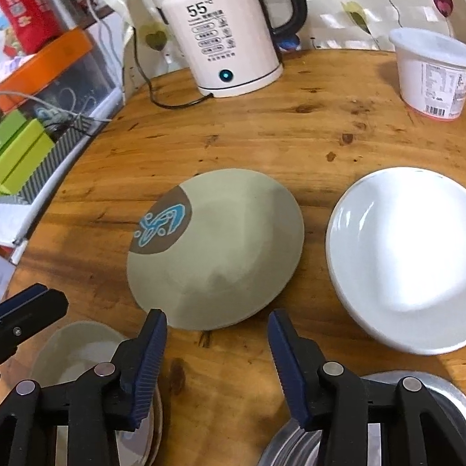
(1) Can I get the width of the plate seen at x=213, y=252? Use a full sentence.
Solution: The real width of the plate seen at x=213, y=252 is roughly 14.8 centimeters.
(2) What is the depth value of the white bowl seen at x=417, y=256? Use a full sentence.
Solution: Looking through the camera, the white bowl seen at x=417, y=256 is about 13.6 centimeters away.
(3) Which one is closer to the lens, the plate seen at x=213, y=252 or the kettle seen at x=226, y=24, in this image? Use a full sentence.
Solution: Between the plate seen at x=213, y=252 and the kettle seen at x=226, y=24, the one that comes first in depth is the plate.
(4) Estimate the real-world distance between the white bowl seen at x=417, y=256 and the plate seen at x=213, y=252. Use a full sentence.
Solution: Measured point to point, the white bowl seen at x=417, y=256 and the plate seen at x=213, y=252 are 15.3 centimeters apart.
